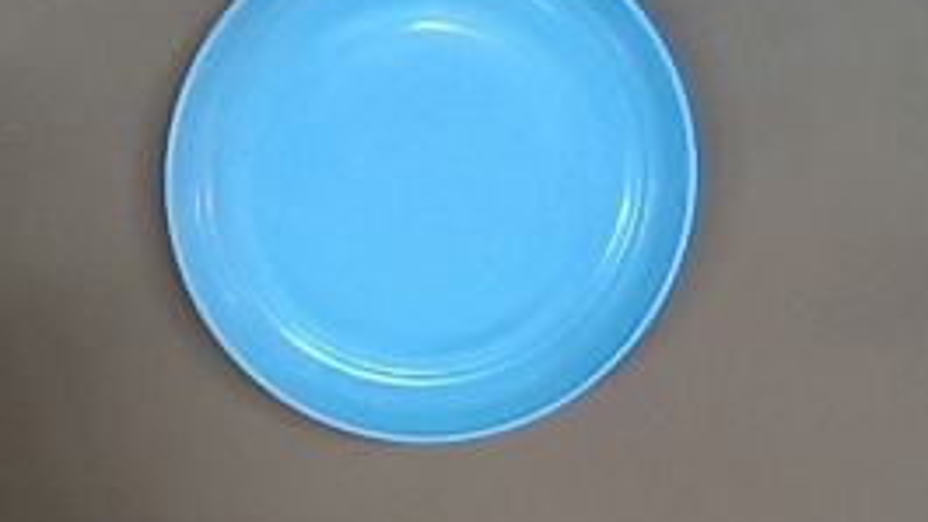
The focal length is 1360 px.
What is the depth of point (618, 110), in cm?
51.1
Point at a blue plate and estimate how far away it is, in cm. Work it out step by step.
Pixel: (432, 131)
Endpoints: (169, 176), (695, 176)
Span in pixels = 695 - 169 = 526 px
Physical span ~ 19.8 cm
Depth = focal length * physical span / span in pixels = 1360 * 19.8 / 526 = 51.2 cm
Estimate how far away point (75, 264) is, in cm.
53.1
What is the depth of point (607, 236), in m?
0.529
